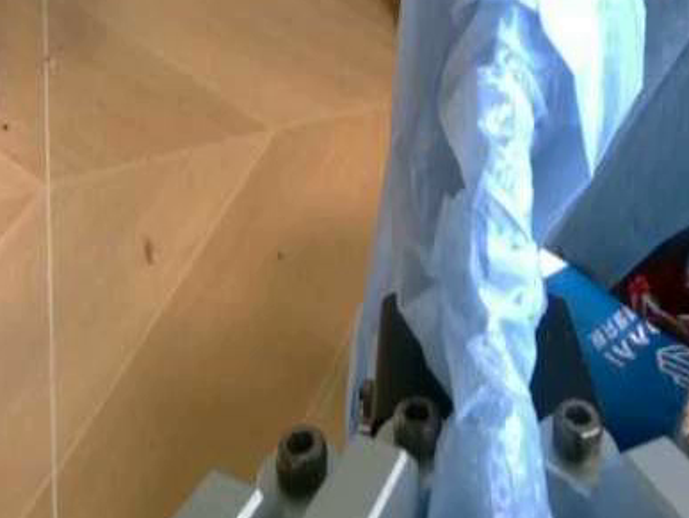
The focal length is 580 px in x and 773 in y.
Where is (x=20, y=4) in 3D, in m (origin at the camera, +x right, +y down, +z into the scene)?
(-0.325, -0.193, 0.631)

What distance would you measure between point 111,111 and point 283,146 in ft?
0.54

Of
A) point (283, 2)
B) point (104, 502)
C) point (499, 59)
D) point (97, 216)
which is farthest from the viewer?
point (283, 2)

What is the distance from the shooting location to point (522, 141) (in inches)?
3.74

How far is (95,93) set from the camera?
586 mm

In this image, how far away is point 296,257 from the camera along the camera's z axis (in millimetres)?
516

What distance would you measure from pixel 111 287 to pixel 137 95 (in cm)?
15.8

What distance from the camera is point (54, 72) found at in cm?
59.7

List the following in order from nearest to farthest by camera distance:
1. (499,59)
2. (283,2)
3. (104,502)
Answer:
(499,59)
(104,502)
(283,2)

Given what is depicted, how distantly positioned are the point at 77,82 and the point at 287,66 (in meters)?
0.20

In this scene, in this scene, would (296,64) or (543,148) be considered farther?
(296,64)

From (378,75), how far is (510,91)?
1.689ft

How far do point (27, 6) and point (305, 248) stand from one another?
0.36 meters

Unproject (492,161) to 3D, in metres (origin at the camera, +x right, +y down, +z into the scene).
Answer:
(0.024, -0.012, 0.093)

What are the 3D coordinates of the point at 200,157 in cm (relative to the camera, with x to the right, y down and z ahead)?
(-13.0, -7.0, 55.6)

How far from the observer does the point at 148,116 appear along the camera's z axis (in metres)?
0.57

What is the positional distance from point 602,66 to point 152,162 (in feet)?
1.65

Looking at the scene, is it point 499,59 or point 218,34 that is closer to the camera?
point 499,59

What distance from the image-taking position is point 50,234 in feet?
1.73

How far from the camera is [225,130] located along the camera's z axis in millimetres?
569

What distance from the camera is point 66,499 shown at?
17.52 inches

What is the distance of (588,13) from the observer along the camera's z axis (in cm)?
10.1
